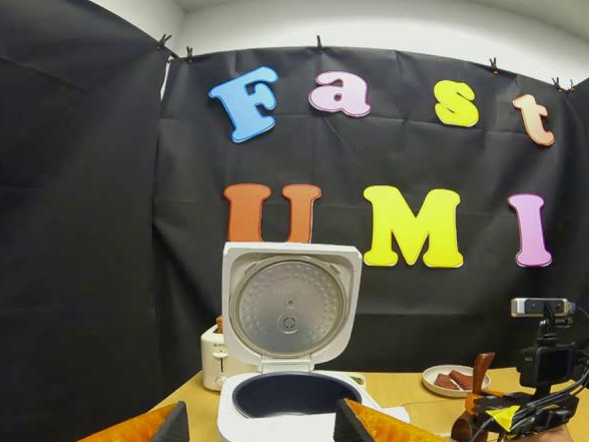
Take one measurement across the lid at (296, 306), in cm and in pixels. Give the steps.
True size ≈ 21.6 cm
Edge pixels: (222, 306), (355, 306)
Size in pixels = 355 − 222 = 133 px
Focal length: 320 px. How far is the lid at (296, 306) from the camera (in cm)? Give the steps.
Depth = focal length × true size / size in pixels = 320 × 21.6 / 133 = 52.0 cm
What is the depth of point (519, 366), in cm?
25.5
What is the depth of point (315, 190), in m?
1.02
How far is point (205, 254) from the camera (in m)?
1.03
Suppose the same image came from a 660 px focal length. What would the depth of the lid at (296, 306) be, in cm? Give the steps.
Depth = focal length × true size / size in pixels = 660 × 21.6 / 133 = 107.2 cm
